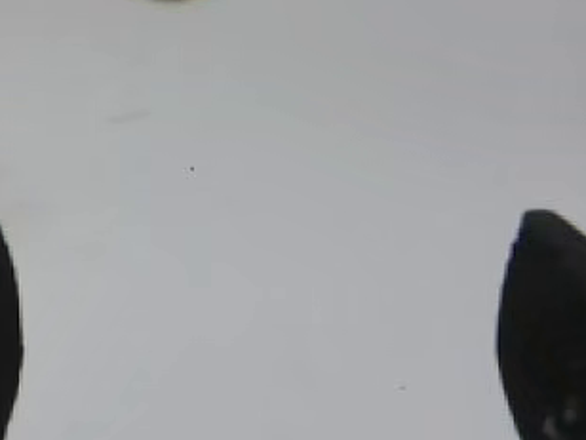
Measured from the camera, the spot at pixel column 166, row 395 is 0.36 m away.
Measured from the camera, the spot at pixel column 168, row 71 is 0.43 m away.
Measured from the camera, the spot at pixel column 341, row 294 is 0.38 m away.
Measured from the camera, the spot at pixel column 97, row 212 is 0.39 m away.
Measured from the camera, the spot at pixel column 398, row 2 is 0.47 m away.
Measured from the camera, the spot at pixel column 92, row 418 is 0.35 m away.
